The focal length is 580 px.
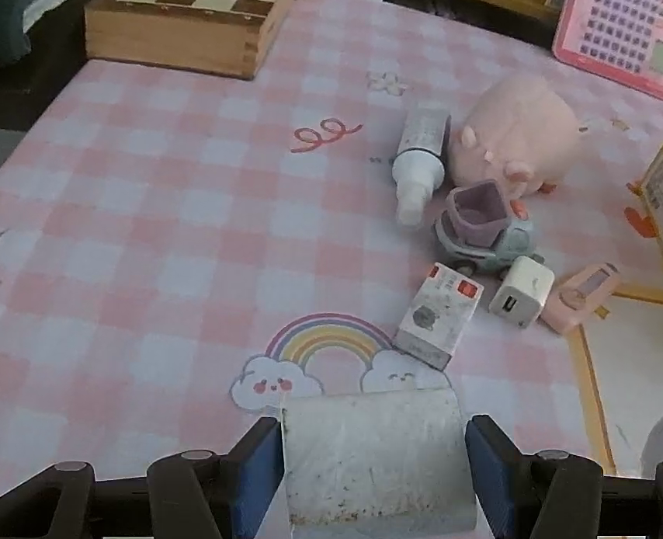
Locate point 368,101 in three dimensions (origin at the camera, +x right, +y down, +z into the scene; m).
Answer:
(0.028, -0.133, 0.447)

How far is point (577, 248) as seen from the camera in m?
0.375

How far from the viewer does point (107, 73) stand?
41.9cm

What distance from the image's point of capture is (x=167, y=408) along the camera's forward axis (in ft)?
0.819

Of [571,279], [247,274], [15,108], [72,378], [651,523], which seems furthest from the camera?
[15,108]

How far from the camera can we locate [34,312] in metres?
0.268

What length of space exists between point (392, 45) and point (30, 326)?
16.36 inches

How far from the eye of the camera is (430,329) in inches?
11.28

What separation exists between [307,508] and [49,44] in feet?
1.379

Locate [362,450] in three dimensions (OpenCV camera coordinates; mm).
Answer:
(7, 45, 140)

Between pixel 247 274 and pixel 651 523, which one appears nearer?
pixel 651 523

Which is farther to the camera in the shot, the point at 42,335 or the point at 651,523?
the point at 42,335

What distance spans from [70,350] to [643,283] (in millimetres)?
362

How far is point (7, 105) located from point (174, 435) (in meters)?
0.301

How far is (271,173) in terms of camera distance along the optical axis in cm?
36.9

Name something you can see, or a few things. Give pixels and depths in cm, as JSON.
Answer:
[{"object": "table", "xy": [130, 220], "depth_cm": 32.1}, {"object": "little toy truck", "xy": [483, 235], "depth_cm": 31.7}, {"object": "white charger plug", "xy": [522, 290], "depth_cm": 30.0}, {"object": "small whitish packet", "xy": [378, 472], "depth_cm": 13.7}, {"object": "white tube", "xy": [421, 161], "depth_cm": 35.4}, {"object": "small printed carton", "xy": [440, 317], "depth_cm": 29.3}]

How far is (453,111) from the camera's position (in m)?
0.462

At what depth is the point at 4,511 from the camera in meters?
0.076
